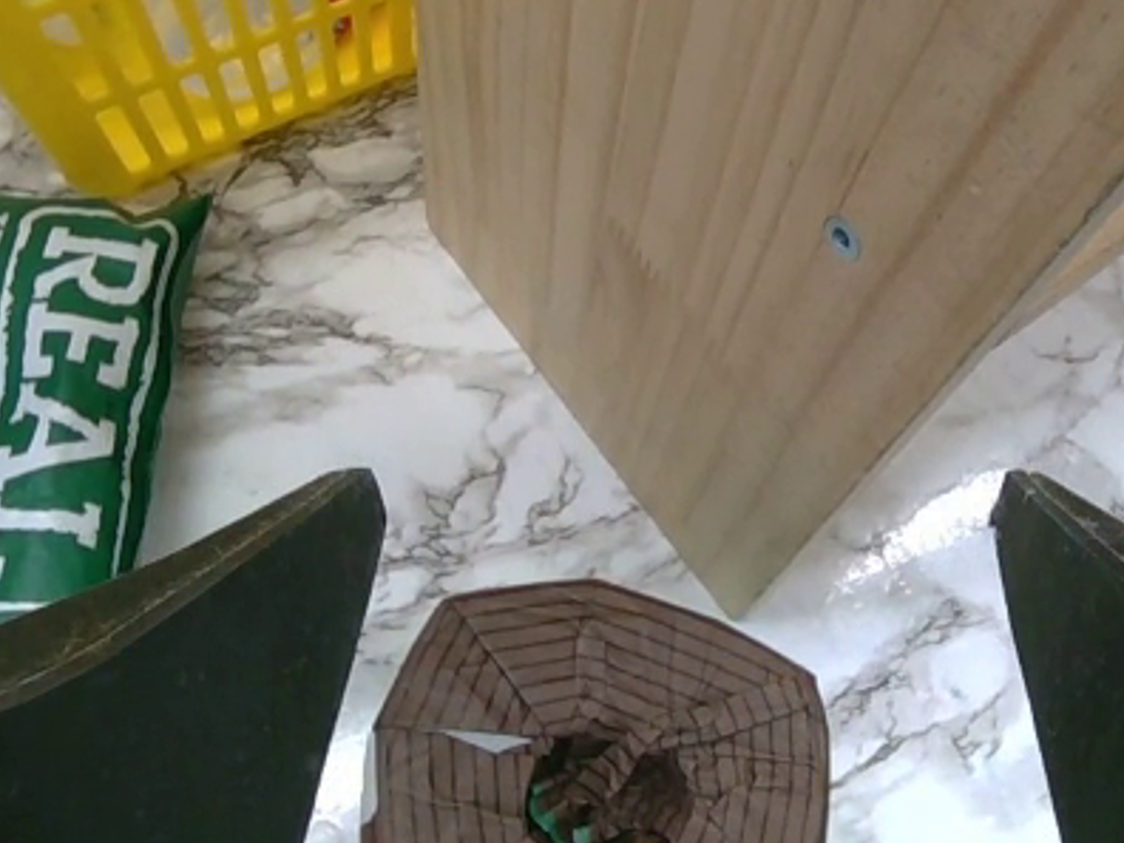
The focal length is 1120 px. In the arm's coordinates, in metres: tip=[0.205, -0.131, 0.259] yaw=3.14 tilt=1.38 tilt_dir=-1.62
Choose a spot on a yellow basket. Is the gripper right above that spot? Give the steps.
Yellow basket: at (151, 26)
Where the gripper would land: (592, 705)
Error right in the picture ≈ -0.149 m
Error up in the picture ≈ 0.205 m
Picture right, in the arm's axes = (cos(yaw), sin(yaw)) = (cos(3.14), sin(3.14)) = (-1.000, 0.002)
Picture up, in the arm's axes = (-sin(yaw), cos(yaw)) = (-0.002, -1.000)
Move = error right × picture right + error up × picture up = -0.149 × (-1.000, 0.002) + 0.205 × (-0.002, -1.000) = (0.149, -0.205) m
Goal = tip + move = (0.205, -0.131) + (0.149, -0.205) = (0.354, -0.336) m
Length of the move = √(0.149² + (-0.205)²) = 0.253 m
Lined up (within 0.02 m)? 0.253 ≥ 0.02, so no
